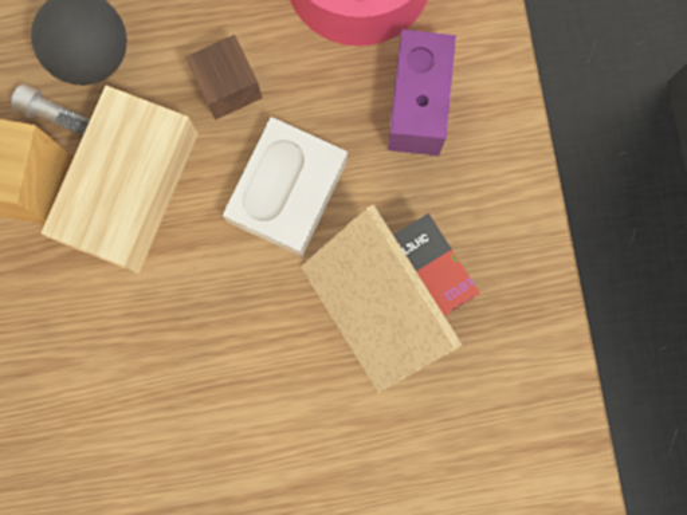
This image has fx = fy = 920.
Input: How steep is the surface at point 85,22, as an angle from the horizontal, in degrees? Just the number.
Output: 23
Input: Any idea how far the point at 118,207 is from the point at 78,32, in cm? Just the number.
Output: 10.4
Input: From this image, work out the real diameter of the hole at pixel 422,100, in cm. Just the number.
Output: 0.8
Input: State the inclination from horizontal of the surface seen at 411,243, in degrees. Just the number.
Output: 0
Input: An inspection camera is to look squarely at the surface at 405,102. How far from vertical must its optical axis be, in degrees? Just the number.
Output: 0
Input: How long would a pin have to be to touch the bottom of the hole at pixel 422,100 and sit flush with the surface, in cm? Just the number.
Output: 0.9
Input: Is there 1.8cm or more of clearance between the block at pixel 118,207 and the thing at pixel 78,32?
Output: no
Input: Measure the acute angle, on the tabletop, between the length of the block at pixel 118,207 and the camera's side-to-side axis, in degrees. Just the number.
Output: 69
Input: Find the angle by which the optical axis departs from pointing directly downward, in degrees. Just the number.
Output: 8
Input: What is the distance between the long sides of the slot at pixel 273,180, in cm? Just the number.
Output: 2.6
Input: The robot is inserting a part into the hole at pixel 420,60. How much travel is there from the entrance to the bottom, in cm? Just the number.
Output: 0.4
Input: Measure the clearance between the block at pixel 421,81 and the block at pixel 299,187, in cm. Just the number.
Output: 2.6
